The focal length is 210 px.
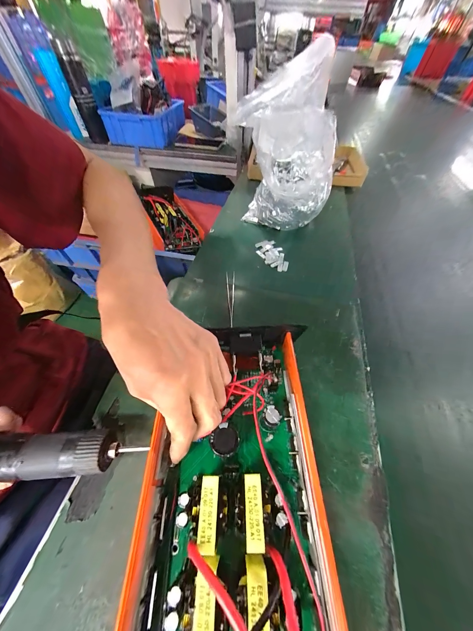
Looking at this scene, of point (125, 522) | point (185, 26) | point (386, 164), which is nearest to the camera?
point (125, 522)

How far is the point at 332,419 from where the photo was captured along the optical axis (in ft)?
0.74

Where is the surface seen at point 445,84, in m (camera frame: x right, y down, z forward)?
(1.186, -1.311, 1.187)

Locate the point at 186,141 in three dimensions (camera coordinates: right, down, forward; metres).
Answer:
(-0.174, -0.608, 0.729)

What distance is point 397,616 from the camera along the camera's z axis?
0.493 feet

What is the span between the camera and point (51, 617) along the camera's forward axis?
0.498 feet

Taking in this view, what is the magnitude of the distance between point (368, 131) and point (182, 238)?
1.67 meters

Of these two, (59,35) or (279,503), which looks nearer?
(279,503)

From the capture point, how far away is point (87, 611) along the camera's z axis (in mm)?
154

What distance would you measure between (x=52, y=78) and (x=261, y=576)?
3.631 feet

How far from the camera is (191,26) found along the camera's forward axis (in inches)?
50.84

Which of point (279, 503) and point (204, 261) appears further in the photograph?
point (204, 261)

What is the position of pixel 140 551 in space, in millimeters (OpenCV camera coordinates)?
(-67, 164, 146)

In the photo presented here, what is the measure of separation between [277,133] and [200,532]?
22.54 inches

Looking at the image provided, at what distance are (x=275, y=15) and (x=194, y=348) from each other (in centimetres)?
221.2

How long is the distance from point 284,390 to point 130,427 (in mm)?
170

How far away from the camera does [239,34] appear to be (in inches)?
16.74

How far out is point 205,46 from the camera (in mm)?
1312

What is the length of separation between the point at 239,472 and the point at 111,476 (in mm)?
123

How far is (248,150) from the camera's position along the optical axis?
613 mm

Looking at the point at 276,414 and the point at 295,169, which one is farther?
the point at 295,169

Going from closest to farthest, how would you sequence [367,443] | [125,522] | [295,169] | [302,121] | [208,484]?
1. [208,484]
2. [125,522]
3. [367,443]
4. [302,121]
5. [295,169]

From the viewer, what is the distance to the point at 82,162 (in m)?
0.23
